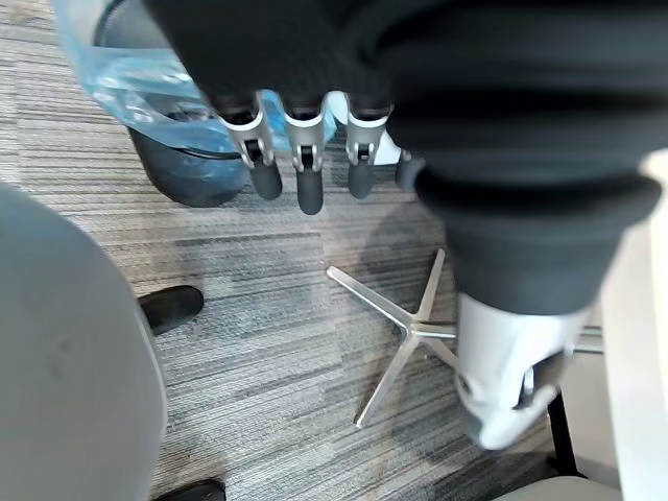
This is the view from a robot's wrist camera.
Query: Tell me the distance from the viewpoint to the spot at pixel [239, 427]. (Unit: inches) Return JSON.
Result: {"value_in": 21.4}
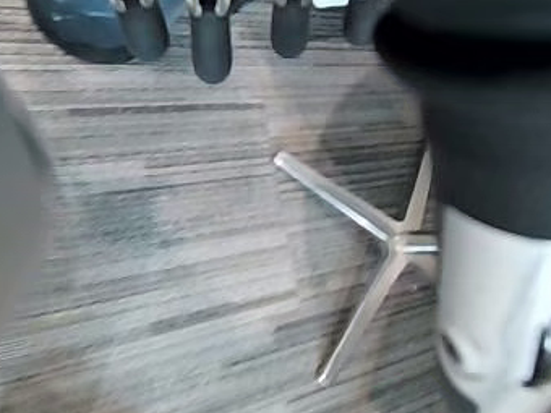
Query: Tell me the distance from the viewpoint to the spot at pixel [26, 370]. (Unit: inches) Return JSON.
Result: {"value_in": 21.3}
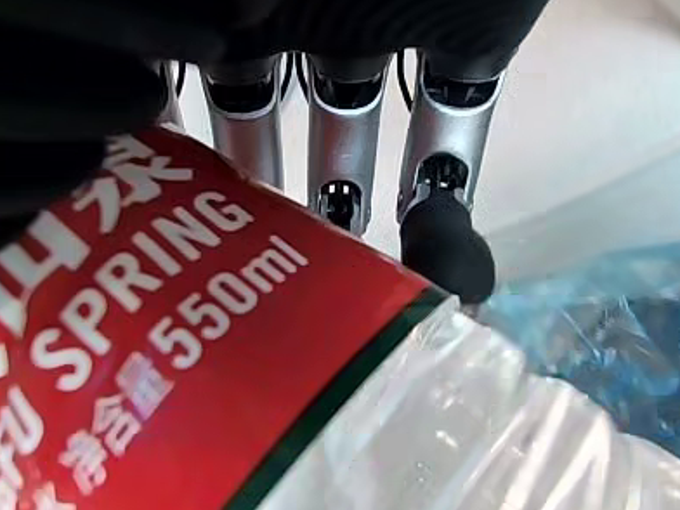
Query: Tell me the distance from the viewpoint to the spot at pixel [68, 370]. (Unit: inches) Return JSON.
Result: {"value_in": 2.6}
